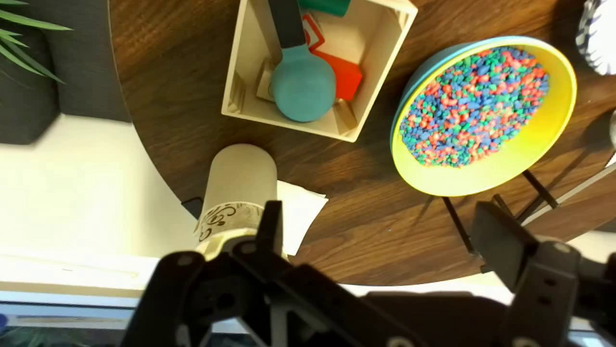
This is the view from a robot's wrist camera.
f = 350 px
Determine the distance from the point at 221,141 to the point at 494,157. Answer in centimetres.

Roughly 33.1 centimetres.

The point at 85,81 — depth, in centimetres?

Roughly 101.0 centimetres.

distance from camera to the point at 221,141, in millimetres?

Roughly 411 millimetres.

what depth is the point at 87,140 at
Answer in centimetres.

Roughly 107.0 centimetres.

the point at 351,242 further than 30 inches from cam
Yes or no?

No.

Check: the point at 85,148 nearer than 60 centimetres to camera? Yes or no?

No.

